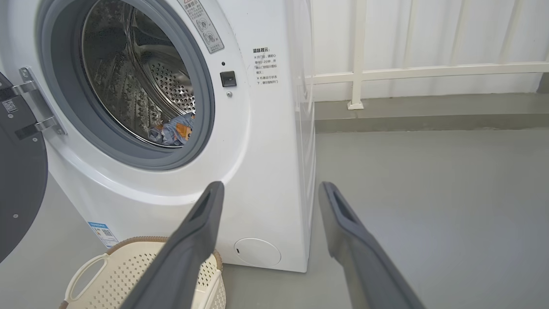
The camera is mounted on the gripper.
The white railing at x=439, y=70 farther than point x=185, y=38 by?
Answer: around 717 millimeters
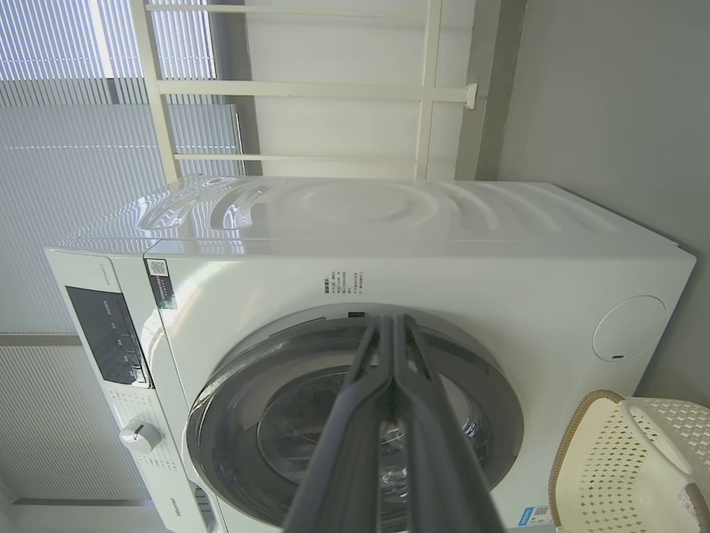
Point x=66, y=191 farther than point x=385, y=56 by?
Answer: around 237 millimeters
